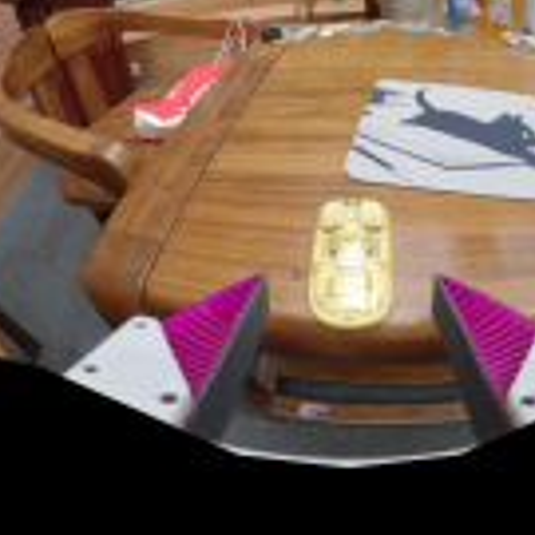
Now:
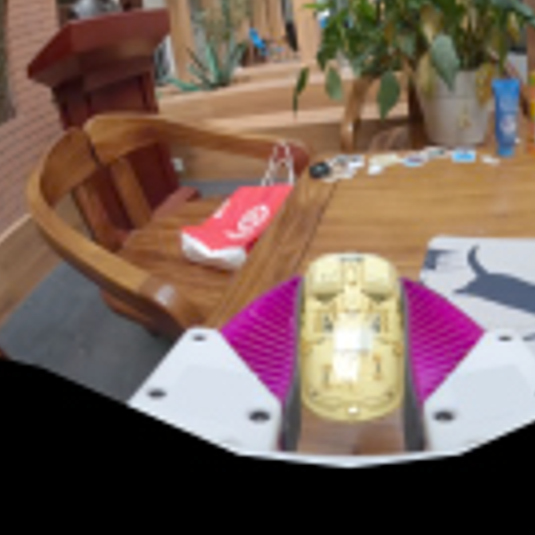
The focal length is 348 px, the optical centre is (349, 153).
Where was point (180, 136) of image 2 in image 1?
[136, 25]
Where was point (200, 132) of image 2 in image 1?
[155, 18]
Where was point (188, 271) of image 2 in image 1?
[140, 149]
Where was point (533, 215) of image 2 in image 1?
[483, 73]
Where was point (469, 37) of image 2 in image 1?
out of view
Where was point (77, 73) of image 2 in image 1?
out of view
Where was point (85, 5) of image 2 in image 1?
out of view
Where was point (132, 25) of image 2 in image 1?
out of view
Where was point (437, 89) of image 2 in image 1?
out of view
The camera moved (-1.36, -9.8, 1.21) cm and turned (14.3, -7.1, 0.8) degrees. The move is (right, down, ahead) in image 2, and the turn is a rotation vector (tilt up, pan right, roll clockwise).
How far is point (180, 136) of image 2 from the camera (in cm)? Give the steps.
In image 1: (136, 25)
Lens distortion: too large to triangulate
Estimated depth ≈ 97.2 cm
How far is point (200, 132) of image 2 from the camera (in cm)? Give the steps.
In image 1: (155, 18)
Lens distortion: too large to triangulate
Estimated depth ≈ 96.2 cm
